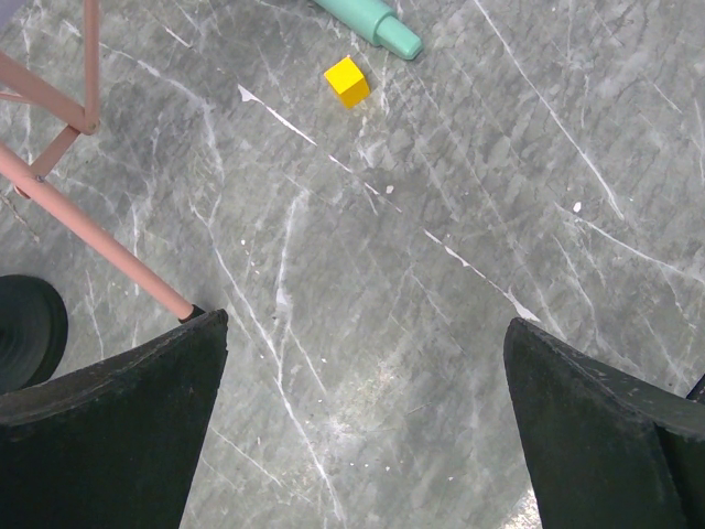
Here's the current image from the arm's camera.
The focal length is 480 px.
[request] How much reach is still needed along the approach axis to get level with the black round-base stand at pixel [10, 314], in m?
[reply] 0.137 metres ahead.
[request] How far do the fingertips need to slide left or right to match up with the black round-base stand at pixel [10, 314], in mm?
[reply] Around 312 millimetres to the left.
